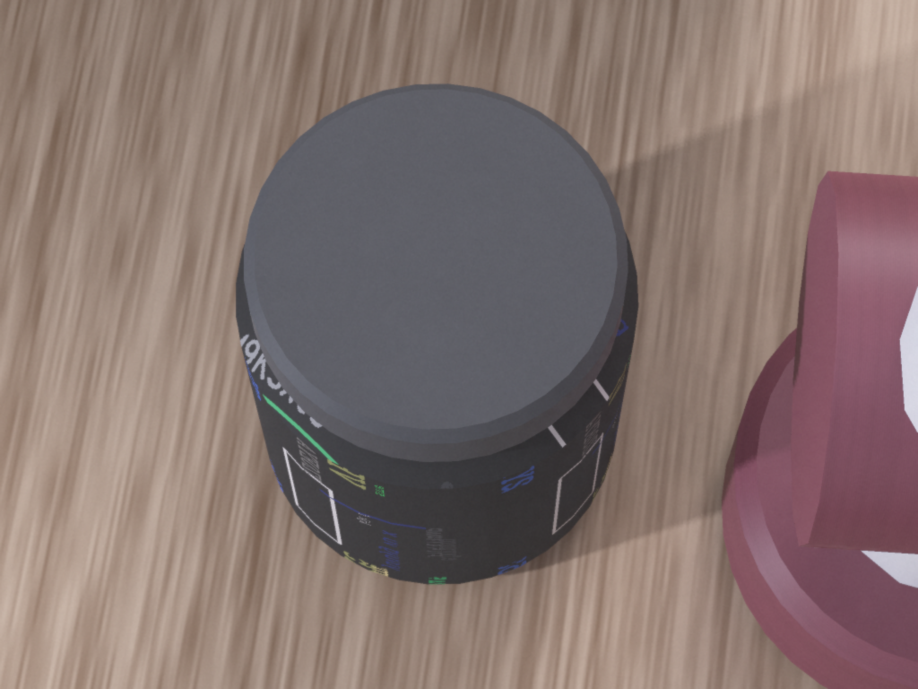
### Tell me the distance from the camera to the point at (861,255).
Roughly 42.9 cm.

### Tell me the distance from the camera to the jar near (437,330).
Roughly 45.8 cm.

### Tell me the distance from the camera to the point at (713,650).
Roughly 53.8 cm.

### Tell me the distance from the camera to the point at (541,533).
Roughly 52.2 cm.

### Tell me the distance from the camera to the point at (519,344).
Roughly 45.7 cm.

